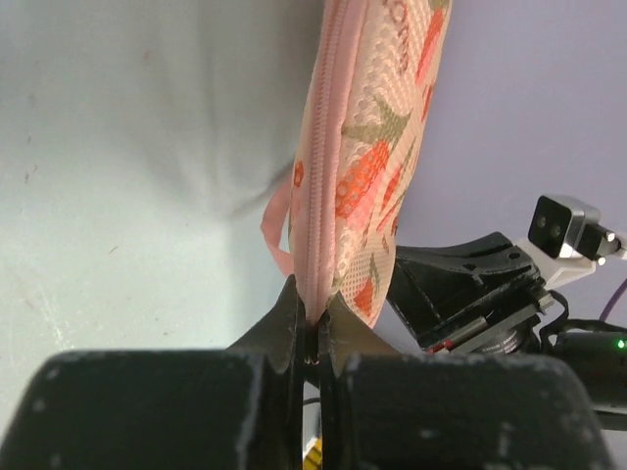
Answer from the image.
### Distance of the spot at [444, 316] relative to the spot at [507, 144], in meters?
0.387 m

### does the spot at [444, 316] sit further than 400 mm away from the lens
No

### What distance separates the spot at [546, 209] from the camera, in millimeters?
290 mm

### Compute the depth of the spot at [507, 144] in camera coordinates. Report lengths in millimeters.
555 mm

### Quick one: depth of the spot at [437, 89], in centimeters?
57.1 cm

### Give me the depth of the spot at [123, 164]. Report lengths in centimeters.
19.2 cm

